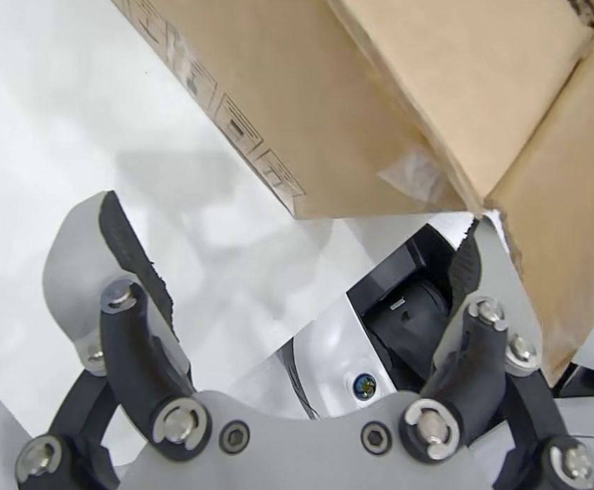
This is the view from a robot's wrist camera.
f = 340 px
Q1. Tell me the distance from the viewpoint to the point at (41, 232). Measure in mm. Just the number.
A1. 189

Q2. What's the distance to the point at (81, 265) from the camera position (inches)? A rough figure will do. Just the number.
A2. 3

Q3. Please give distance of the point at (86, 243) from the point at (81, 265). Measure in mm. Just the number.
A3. 6

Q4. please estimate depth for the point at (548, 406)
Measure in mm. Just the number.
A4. 78

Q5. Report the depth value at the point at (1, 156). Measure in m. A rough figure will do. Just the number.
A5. 0.18

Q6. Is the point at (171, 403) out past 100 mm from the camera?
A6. no

